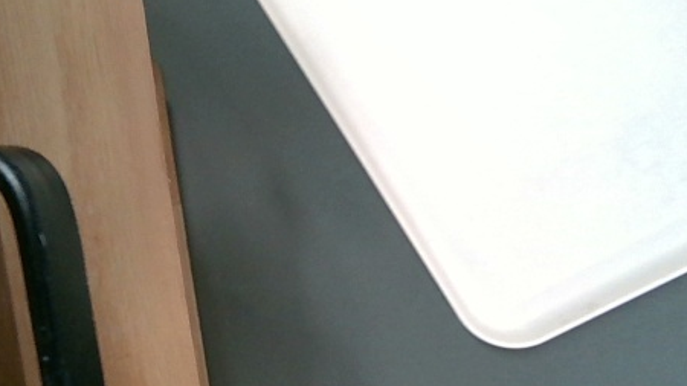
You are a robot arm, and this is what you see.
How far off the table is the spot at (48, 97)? ~0.214 m
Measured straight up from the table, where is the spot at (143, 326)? ~0.192 m
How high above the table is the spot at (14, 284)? ~0.252 m
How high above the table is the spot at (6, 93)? ~0.233 m
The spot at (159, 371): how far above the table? ~0.189 m
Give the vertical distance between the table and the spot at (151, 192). ~0.163 m
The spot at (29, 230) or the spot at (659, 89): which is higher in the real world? The spot at (29, 230)
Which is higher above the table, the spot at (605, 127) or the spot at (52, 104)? The spot at (52, 104)
